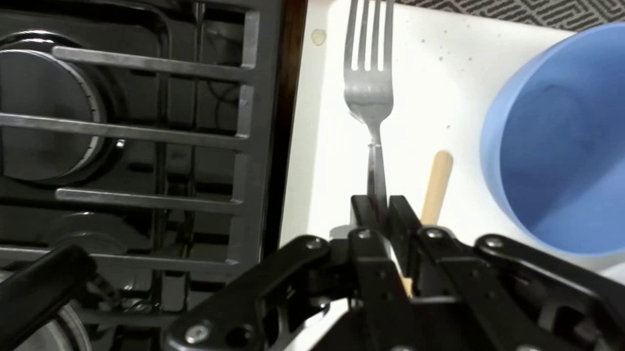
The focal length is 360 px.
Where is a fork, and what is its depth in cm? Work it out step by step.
Position in the image: (367, 93)
Opposite edges: (350, 111), (390, 111)
Span in pixels = 390 - 350 = 40 px
True span ~ 2.0 cm
Distance from the camera = focal length * true span / span in pixels = 360 * 2.0 / 40 = 18.0 cm
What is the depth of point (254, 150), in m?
0.272
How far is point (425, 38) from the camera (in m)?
0.297
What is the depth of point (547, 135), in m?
0.323
